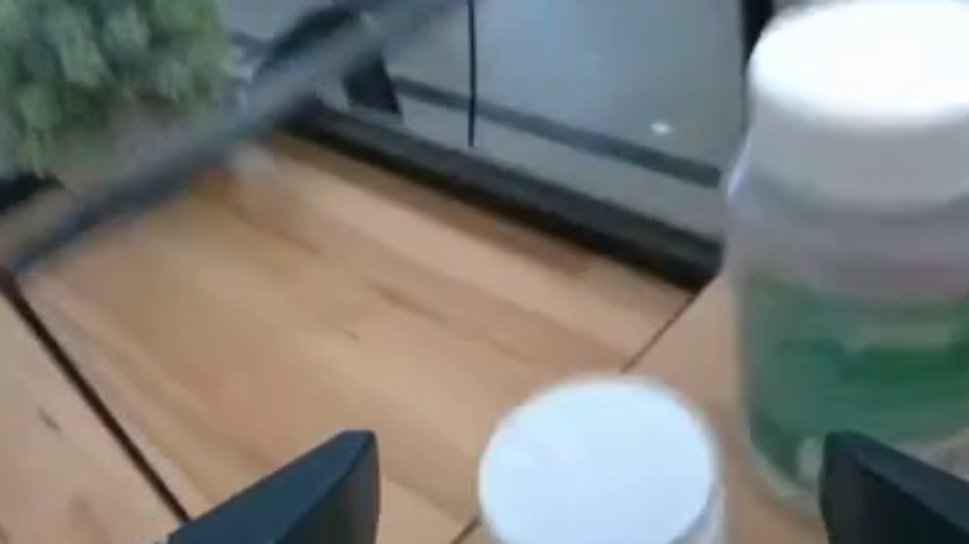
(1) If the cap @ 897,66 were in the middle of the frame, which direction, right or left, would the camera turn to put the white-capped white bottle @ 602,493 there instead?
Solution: left
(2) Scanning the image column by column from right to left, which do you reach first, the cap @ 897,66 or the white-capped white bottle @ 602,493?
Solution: the cap
